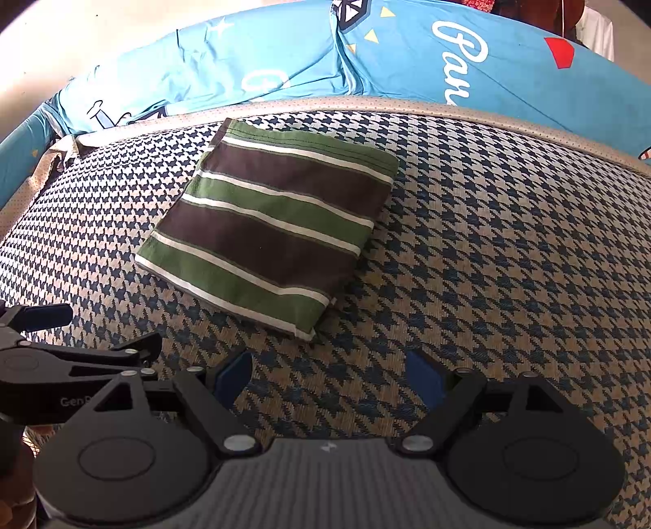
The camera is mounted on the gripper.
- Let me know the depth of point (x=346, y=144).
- Point (x=346, y=144) lies at roughly 254 millimetres from the camera.
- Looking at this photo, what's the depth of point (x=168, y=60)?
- Along the camera's viewing axis, point (x=168, y=60) is 361 millimetres out.
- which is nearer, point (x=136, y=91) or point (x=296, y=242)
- Of point (x=136, y=91) and point (x=296, y=242), the lower depth value goes to point (x=296, y=242).
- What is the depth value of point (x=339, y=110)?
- In camera coordinates, point (x=339, y=110) has a depth of 374 millimetres.
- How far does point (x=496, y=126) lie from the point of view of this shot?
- In camera coordinates, point (x=496, y=126) has a depth of 336 millimetres.
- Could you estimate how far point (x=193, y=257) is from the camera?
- In camera coordinates, point (x=193, y=257) has a depth of 229 millimetres.
